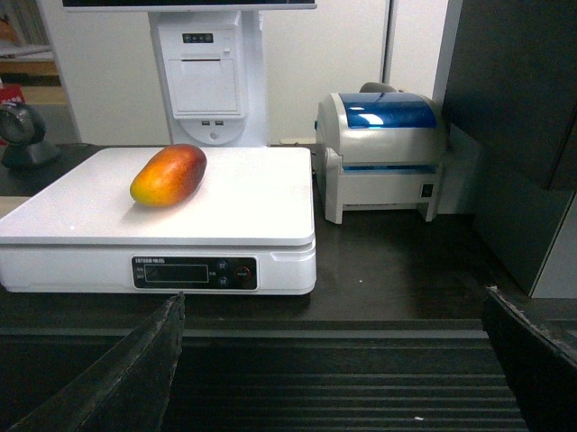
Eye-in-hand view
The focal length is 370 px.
the scale near x=187, y=249 distance along gripper axis: 23.3 centimetres.
the white printer near x=381, y=141 forward separation from fingertips along the gripper's pointing direction: 41.5 centimetres.
the scale near x=187, y=249 left-right offset from the gripper axis: 12.4 centimetres left.
hand lateral shift for the white printer near x=381, y=141: 10.3 centimetres right.
